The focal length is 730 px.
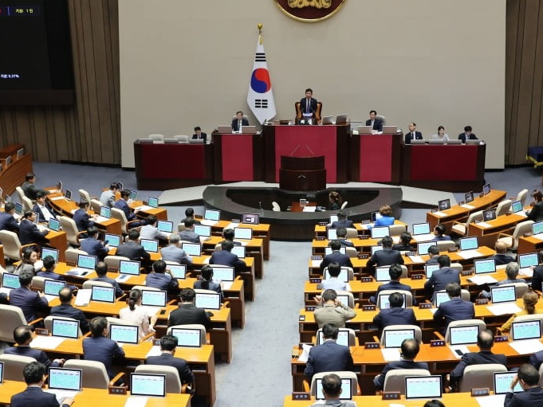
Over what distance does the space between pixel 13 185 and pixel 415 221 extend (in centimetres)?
975

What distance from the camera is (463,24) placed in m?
18.2

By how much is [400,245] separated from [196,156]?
7.75 meters

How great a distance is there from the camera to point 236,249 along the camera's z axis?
11.3m

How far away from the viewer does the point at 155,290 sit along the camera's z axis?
9.36 metres

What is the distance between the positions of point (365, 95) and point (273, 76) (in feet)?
8.12

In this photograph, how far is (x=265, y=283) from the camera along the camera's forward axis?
12.0m

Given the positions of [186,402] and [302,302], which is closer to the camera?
[186,402]

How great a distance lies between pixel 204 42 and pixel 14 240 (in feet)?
29.5

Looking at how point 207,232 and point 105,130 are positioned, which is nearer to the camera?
point 207,232

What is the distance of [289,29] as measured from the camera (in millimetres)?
18914

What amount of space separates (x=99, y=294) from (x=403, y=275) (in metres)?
4.09

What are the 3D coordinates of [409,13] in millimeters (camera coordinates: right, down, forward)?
(3501, -4833, 18395)

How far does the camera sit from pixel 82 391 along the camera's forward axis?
690 centimetres

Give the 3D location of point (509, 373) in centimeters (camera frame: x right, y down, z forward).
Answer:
(220, 158, 659)

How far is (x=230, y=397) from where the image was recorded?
27.1 feet

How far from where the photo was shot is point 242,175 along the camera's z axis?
17867 millimetres

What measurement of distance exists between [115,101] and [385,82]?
7.51 metres

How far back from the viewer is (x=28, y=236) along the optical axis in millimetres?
12317

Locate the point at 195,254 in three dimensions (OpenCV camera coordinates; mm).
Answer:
(-1168, 794, 11436)

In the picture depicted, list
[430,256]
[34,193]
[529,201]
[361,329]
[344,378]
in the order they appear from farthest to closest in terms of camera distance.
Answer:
1. [529,201]
2. [34,193]
3. [430,256]
4. [361,329]
5. [344,378]

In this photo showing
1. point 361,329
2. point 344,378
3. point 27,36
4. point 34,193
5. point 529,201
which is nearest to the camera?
point 344,378

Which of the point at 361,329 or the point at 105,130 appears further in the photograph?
the point at 105,130
